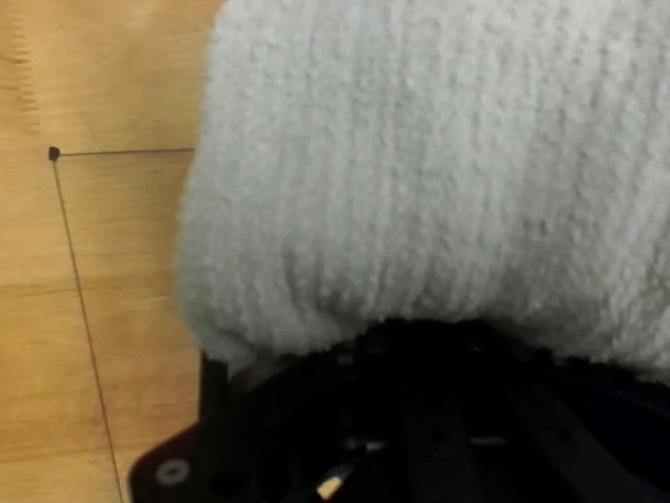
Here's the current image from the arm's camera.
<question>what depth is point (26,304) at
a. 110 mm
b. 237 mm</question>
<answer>b. 237 mm</answer>
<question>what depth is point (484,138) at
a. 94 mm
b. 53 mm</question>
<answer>a. 94 mm</answer>
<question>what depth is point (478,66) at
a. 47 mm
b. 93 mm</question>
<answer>b. 93 mm</answer>
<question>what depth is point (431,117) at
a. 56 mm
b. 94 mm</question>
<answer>b. 94 mm</answer>
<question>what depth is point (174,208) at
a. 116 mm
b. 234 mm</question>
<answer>b. 234 mm</answer>
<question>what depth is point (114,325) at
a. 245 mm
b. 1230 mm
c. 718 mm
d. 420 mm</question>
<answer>a. 245 mm</answer>
